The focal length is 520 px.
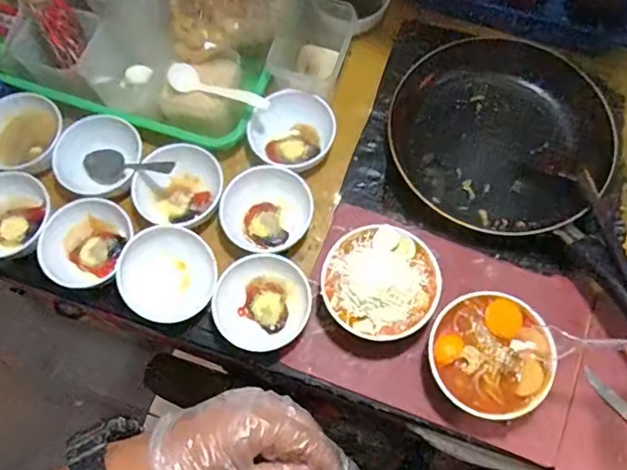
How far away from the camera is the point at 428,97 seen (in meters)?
0.61

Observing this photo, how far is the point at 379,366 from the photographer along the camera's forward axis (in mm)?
520

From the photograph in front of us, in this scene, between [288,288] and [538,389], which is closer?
[538,389]

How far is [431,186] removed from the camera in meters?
0.58

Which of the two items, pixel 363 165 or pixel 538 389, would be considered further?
pixel 363 165

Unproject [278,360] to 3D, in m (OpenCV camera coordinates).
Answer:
(-0.036, 0.127, 0.529)

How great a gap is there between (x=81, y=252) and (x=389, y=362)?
0.34 m

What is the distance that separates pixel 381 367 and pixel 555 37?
0.45 m

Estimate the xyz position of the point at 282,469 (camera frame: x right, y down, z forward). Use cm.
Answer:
(-2.2, 16.8, 37.6)

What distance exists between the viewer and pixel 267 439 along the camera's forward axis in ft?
1.20

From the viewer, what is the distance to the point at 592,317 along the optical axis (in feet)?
1.72

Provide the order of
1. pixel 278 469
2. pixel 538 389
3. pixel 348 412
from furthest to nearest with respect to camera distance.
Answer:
1. pixel 348 412
2. pixel 538 389
3. pixel 278 469

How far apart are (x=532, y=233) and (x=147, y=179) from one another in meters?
0.40

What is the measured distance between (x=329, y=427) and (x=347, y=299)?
0.53 meters

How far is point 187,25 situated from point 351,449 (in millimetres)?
751

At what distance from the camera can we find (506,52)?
0.60 m

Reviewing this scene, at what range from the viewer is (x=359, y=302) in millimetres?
473

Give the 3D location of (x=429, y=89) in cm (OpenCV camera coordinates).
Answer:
(13.5, -17.0, 60.8)

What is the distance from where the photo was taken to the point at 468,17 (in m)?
0.65

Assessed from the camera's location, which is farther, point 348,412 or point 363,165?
point 348,412

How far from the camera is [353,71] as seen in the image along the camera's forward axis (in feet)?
2.10

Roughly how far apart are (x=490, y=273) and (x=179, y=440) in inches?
13.76

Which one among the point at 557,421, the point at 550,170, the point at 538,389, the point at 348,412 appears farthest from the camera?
the point at 348,412
